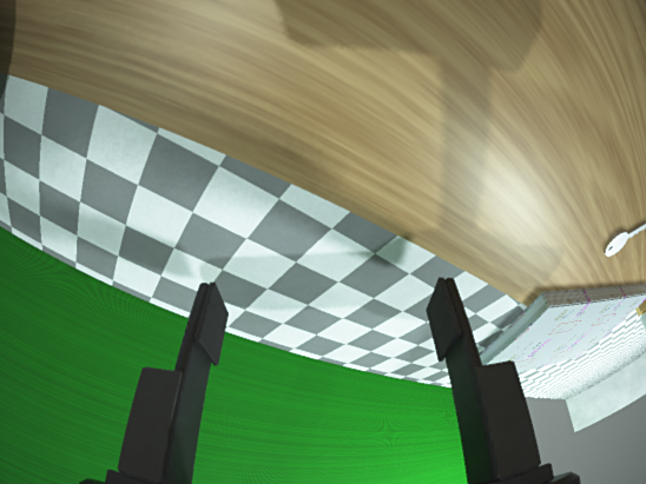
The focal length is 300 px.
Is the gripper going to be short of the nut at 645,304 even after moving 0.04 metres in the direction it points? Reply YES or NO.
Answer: NO
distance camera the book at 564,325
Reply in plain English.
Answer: Looks like 0.167 metres.
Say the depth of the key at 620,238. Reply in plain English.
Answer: It's about 0.113 metres away.
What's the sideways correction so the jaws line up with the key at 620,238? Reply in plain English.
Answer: Probably 0.175 metres to the right.
